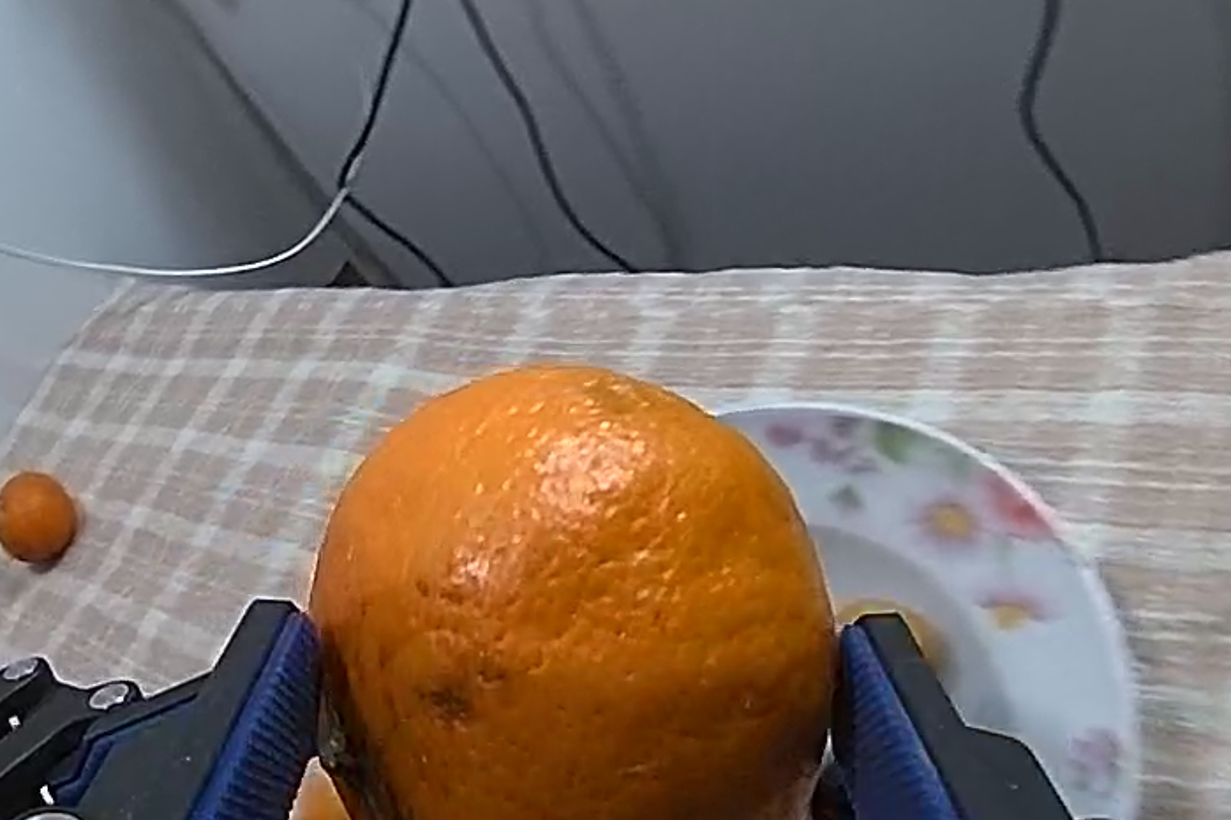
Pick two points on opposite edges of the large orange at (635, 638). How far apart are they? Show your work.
Physical size ≈ 5.4 cm
Edges: (325, 672), (830, 617)
Size in pixels = √((830 - 325)² + (672 - 617)²) = 508 px
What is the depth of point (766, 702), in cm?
10.3
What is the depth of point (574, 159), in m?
0.574
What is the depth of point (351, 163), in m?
0.651
